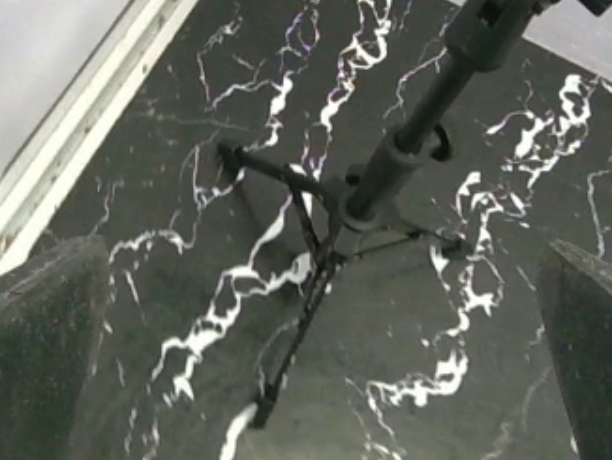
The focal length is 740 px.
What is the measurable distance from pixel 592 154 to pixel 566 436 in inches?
7.75

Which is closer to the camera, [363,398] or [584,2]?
[584,2]

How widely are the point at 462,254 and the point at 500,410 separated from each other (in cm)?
9.6

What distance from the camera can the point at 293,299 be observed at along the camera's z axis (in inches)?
17.05

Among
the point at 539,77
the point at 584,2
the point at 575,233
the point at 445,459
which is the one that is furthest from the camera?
the point at 539,77

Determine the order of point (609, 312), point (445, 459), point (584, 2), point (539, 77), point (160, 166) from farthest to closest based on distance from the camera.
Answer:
1. point (539, 77)
2. point (160, 166)
3. point (445, 459)
4. point (584, 2)
5. point (609, 312)

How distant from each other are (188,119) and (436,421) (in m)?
0.23

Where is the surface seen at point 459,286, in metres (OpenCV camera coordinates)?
(0.095, 0.034, 0.456)

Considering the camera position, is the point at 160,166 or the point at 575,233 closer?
the point at 160,166

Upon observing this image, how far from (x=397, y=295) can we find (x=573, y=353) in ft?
1.04

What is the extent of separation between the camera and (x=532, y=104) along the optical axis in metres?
0.52

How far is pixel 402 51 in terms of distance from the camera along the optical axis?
1.683 feet

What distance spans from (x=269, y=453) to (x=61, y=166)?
20.7 cm

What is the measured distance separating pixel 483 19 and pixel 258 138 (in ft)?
0.89

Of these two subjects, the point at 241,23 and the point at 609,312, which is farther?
the point at 241,23

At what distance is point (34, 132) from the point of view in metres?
0.47

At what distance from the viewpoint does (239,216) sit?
0.45m

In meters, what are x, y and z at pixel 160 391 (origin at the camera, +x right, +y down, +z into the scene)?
(-0.077, 0.085, 0.401)

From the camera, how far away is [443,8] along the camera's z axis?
1.757ft

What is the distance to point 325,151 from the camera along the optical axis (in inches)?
18.62

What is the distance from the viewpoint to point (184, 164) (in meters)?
0.45

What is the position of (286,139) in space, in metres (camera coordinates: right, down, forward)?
(-0.012, -0.058, 0.470)

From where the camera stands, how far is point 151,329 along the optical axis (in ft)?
1.35
